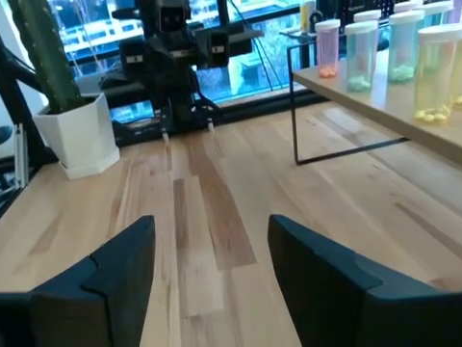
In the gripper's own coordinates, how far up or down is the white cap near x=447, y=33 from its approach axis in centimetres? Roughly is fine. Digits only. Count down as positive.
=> -7
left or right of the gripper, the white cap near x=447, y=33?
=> right
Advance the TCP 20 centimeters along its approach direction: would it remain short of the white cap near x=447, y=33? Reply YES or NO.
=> NO
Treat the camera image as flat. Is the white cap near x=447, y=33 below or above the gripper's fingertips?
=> above
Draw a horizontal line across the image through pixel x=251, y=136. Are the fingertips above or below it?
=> below
